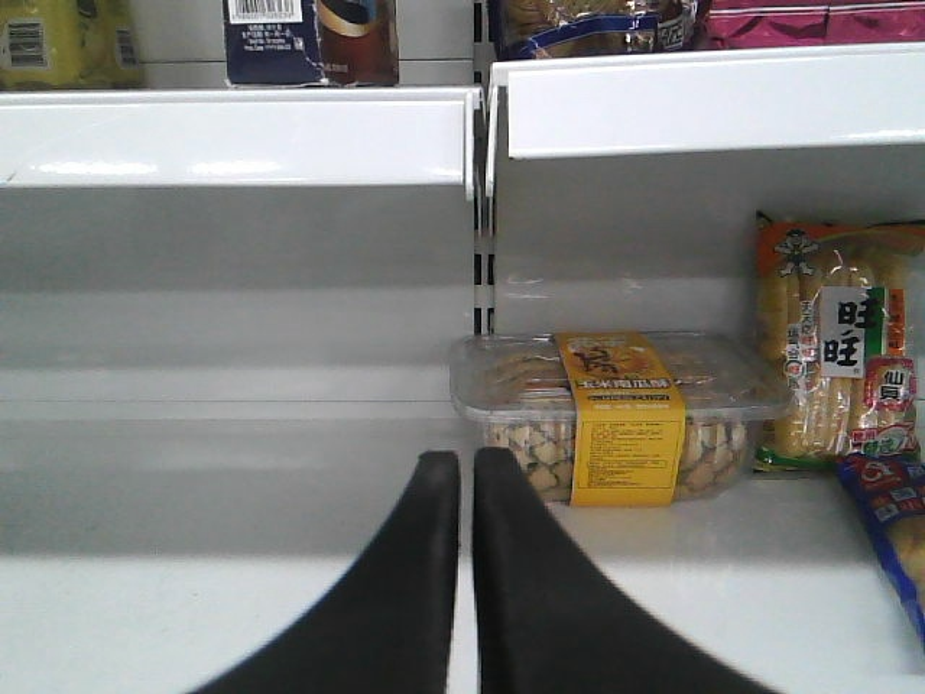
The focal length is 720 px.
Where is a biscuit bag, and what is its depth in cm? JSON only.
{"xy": [840, 285], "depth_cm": 55.0}
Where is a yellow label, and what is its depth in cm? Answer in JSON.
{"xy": [627, 396], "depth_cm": 47.8}
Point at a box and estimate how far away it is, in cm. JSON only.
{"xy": [509, 382], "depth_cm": 51.9}
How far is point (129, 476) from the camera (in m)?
0.580
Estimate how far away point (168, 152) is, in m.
0.246
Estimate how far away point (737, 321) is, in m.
0.609
